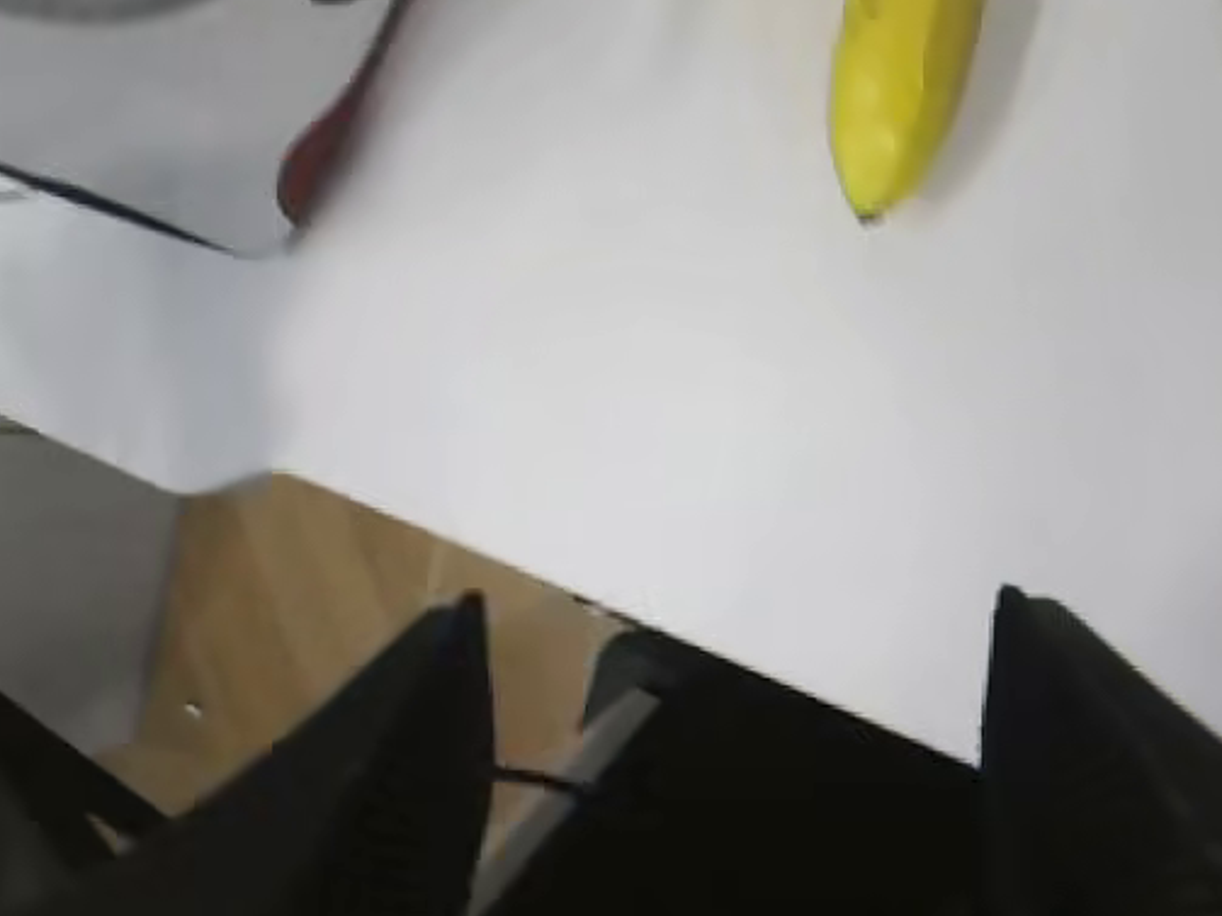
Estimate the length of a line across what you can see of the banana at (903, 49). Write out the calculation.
Real size ≈ 3.4 cm
Edges: (840, 40), (969, 60)
Size in the image = √((969 − 840)² + (60 − 40)²) = 131 px
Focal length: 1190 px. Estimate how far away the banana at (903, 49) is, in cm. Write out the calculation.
Depth = focal length × real size ÷ size in the image = 1190 × 3.4 ÷ 131 = 30.9 cm
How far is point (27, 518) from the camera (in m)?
1.40
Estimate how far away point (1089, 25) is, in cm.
32.1
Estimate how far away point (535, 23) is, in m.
0.39
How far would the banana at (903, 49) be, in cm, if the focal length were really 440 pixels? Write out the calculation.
Depth = focal length × real size ÷ size in the image = 440 × 3.4 ÷ 131 = 11.4 cm
